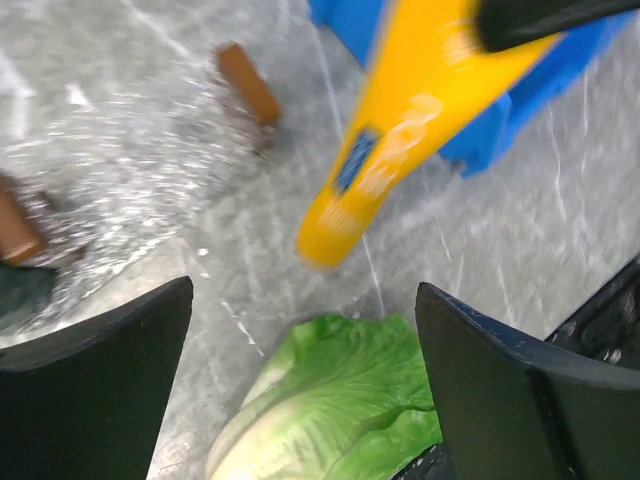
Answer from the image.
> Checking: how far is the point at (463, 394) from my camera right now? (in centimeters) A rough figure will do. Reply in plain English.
That's 10 cm.
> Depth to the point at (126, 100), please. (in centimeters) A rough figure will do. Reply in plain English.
About 32 cm.
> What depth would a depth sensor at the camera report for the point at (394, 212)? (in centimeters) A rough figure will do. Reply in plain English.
Roughly 36 cm.
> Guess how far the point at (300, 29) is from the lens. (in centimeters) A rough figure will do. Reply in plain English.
I'd estimate 36 cm.
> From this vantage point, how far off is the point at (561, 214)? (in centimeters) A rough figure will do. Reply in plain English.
40 cm from the camera.
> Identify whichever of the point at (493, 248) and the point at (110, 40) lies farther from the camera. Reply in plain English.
The point at (493, 248).
